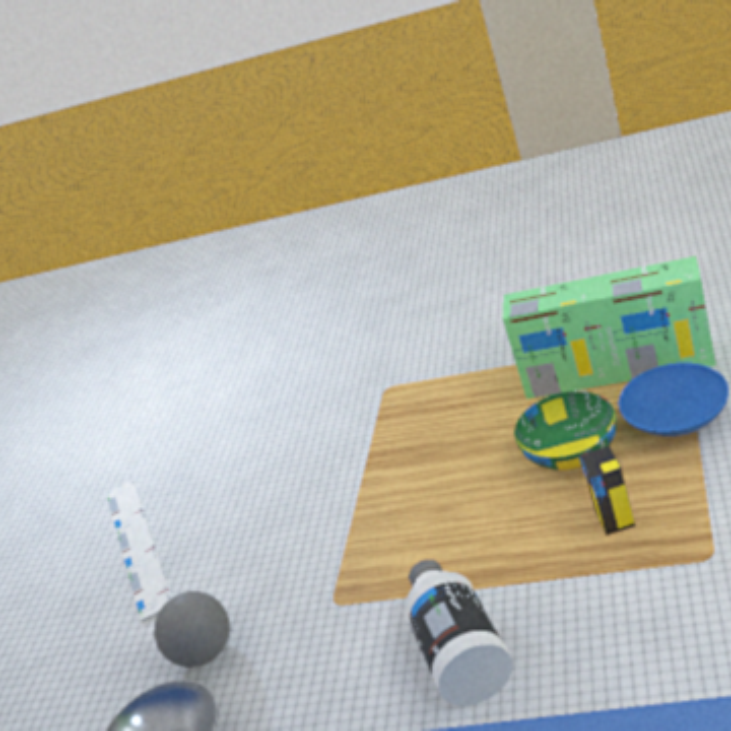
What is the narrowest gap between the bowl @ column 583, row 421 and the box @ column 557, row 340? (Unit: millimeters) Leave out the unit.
45
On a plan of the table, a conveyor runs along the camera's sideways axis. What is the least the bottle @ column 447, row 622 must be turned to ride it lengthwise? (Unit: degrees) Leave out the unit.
74
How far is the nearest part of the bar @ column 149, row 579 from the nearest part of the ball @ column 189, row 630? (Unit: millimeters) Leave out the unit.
56
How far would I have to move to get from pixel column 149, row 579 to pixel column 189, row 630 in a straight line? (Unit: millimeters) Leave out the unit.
171
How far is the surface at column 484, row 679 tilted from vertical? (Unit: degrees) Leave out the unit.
0
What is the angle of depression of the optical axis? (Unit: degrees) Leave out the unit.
31
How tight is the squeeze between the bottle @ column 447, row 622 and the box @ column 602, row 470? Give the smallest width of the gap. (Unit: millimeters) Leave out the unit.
130
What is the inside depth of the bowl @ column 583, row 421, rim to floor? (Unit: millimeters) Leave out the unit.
30
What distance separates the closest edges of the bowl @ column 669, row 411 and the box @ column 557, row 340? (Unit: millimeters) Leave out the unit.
22
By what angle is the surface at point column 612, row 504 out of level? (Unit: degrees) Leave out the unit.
89
